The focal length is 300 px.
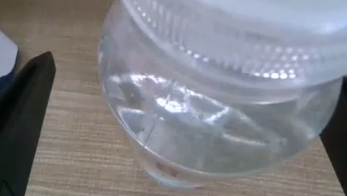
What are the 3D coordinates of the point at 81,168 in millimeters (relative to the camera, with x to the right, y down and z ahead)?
(-64, 48, 206)

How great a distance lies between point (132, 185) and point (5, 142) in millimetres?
140

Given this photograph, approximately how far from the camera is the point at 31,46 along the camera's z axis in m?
0.233

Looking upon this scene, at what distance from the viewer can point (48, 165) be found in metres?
0.206

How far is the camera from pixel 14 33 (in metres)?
0.235

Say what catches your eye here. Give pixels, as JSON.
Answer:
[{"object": "bottle", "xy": [223, 123]}]

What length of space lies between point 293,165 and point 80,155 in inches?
5.80

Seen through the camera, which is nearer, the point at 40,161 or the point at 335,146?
the point at 335,146

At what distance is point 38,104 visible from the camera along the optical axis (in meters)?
0.098

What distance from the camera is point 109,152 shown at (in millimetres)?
211

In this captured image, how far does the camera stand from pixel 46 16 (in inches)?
9.58

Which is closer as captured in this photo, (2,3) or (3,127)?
(3,127)

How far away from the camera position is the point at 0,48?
7.62 inches

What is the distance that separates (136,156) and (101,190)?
0.032m

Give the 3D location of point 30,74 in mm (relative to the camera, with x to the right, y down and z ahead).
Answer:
(-49, -8, 98)

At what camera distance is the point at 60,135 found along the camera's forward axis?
213mm
